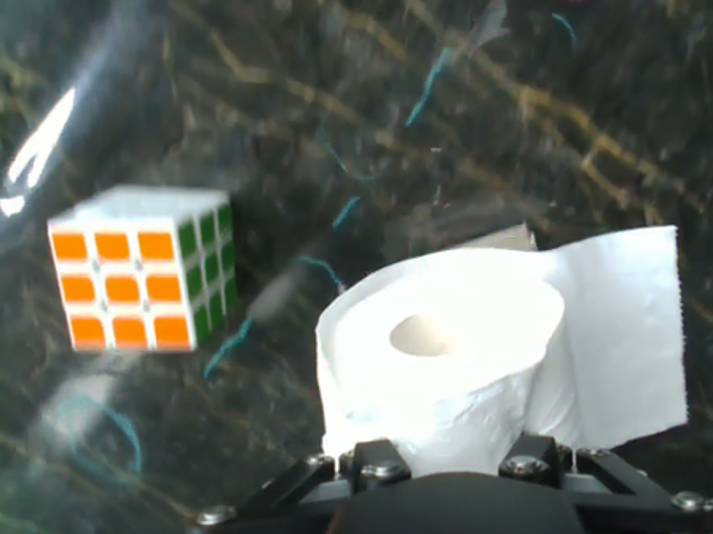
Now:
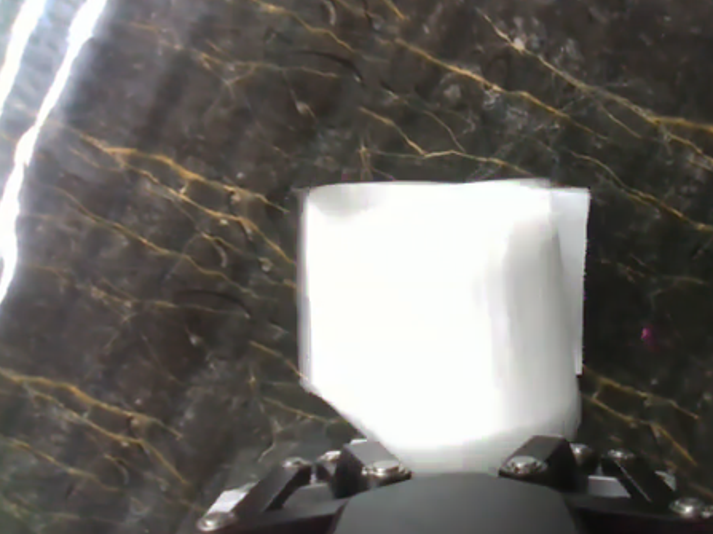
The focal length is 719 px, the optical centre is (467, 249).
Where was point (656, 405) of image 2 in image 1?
[657, 186]
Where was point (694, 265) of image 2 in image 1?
out of view
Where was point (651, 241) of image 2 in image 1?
out of view
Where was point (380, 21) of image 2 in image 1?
out of view
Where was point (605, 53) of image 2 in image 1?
out of view
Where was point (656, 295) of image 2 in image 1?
[695, 40]
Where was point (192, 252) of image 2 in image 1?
out of view
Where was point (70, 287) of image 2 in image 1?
out of view
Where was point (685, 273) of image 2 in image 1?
out of view
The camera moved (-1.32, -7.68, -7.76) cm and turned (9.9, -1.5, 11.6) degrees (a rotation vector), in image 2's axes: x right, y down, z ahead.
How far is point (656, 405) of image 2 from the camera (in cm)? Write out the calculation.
Match in image 1: (657, 186)
Lens distortion: small
Corrected for the turn = (657, 186) rotated by (-9.9, 1.5, -11.6) degrees = (672, 271)
Parallax in y = 271 − 405 = -134 px
Pixels from centre = 271 − 249 = 22 px
Depth = (focal length × move down − pixels from centre × move ahead) / parallax = (719 × (-7.68) − 22 × (-7.76)) / (-134) = (-5521.92 − (-170.72)) / (-134) = -5351.2 / (-134) = 39.9 cm
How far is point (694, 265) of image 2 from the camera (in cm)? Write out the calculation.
Match in image 1: out of view, so can't triangulate
Estimated depth ≈ 38.2 cm
